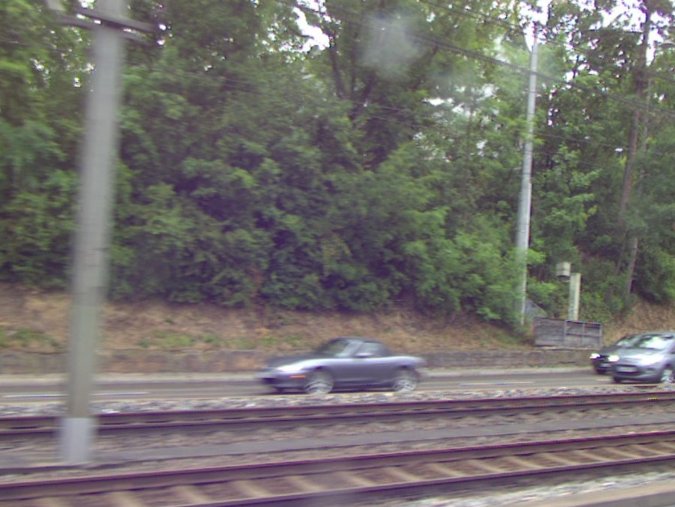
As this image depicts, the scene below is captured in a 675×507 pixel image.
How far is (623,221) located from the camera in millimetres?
33813

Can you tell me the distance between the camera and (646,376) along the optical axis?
20943 millimetres

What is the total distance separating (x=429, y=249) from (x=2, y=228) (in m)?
15.5

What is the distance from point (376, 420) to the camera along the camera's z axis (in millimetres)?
11445

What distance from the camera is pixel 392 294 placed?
27.9 metres

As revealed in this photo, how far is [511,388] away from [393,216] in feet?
30.3

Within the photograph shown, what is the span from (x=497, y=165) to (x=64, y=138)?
20.6 meters

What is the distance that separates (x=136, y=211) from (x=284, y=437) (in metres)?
13.5

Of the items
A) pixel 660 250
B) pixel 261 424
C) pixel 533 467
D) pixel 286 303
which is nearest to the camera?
pixel 533 467

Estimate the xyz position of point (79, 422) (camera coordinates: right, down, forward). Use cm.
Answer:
(-280, 175, 828)

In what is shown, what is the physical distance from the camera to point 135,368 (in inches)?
775

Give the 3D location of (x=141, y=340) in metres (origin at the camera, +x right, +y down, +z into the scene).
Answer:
(-5.19, 2.20, 20.42)

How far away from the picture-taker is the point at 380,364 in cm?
1711

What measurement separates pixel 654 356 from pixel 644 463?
15.2 m

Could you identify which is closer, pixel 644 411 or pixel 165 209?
pixel 644 411

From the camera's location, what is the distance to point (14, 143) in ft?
63.8

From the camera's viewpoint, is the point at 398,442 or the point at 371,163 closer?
the point at 398,442

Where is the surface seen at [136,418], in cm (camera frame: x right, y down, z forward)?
(-262, 204, 997)

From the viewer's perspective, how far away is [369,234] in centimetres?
2654

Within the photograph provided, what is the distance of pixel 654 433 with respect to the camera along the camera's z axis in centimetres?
1204

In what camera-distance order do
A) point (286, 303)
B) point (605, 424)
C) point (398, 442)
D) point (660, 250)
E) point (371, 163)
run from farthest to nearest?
point (660, 250), point (371, 163), point (286, 303), point (605, 424), point (398, 442)

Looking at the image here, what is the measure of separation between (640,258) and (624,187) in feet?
11.5

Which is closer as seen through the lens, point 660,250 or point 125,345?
point 125,345
